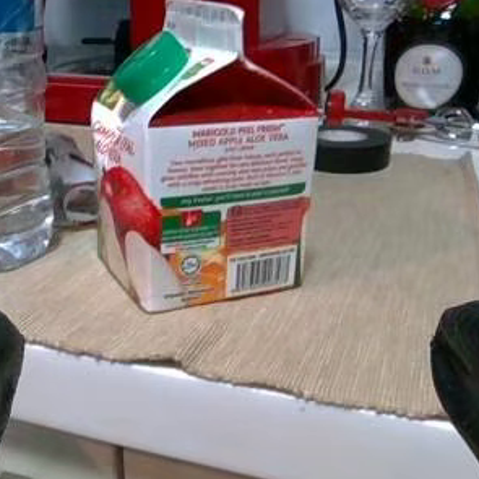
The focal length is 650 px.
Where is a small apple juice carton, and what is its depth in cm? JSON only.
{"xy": [198, 161], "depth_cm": 22.7}
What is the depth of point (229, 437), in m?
0.21
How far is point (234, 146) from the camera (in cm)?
22.9
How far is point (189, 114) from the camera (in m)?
0.23
